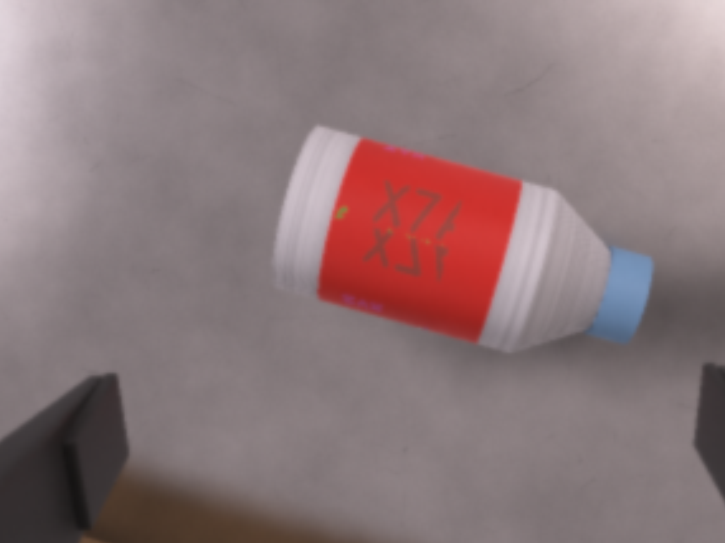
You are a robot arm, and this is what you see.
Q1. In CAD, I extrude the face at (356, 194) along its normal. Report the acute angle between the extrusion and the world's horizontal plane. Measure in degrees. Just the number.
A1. 67

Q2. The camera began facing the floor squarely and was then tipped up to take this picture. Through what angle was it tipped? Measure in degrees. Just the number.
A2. 9

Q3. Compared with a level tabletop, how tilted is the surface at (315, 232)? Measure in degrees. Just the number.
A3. 8

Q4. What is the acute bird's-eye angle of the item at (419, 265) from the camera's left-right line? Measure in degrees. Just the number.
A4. 15

